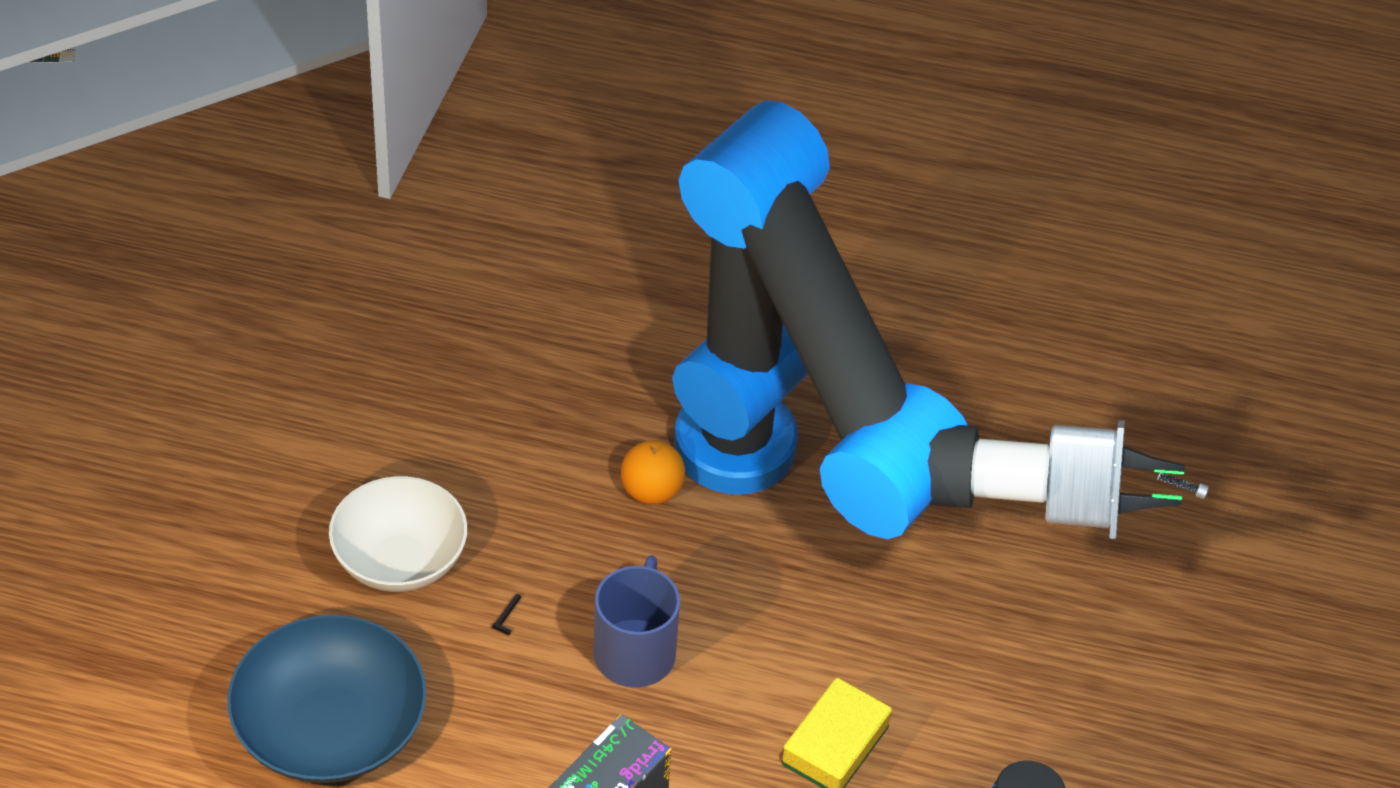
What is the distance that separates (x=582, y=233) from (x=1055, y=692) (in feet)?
2.555

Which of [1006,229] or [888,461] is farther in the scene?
[1006,229]

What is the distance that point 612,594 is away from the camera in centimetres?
253.4

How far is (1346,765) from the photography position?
99.01 inches

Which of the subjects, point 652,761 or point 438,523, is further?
point 438,523

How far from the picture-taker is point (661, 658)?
2510 millimetres

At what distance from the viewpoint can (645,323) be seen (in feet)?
9.346

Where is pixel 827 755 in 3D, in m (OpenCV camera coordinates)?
(0.121, 0.343, 2.453)

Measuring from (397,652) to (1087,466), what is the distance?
2.273 feet

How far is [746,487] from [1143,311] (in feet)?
1.745

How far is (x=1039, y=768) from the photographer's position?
2.349 meters

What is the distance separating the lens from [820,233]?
239.3 centimetres

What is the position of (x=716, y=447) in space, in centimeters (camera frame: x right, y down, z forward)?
(1.7, 5.6, 268.8)

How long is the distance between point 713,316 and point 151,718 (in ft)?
2.193

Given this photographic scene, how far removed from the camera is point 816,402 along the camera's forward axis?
278.6cm

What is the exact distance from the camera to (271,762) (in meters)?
2.430

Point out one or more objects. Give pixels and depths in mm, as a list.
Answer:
- mug (636, 625): 2576 mm
- bolt (1199, 490): 2305 mm
